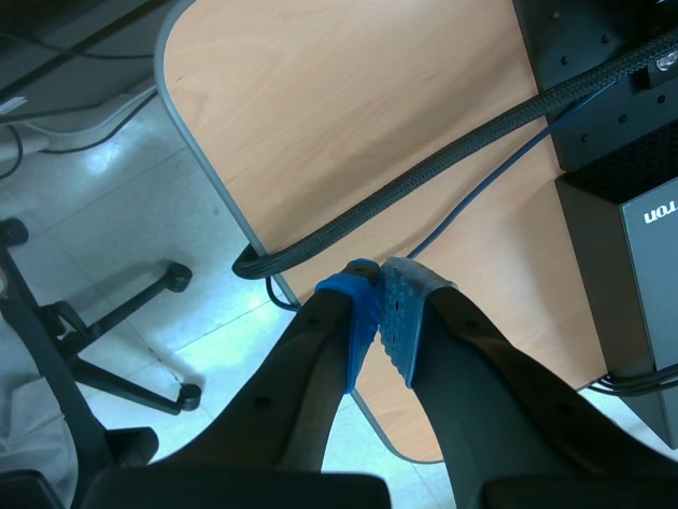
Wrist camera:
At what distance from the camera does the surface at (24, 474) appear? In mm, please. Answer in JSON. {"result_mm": 507}
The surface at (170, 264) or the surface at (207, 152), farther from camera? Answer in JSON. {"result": "surface at (170, 264)"}
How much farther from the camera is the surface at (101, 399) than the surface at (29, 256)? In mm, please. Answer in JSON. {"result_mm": 173}
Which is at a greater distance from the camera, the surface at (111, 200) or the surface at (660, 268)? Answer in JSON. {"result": "surface at (111, 200)"}
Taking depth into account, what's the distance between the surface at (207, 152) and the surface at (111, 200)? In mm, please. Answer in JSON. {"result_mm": 870}
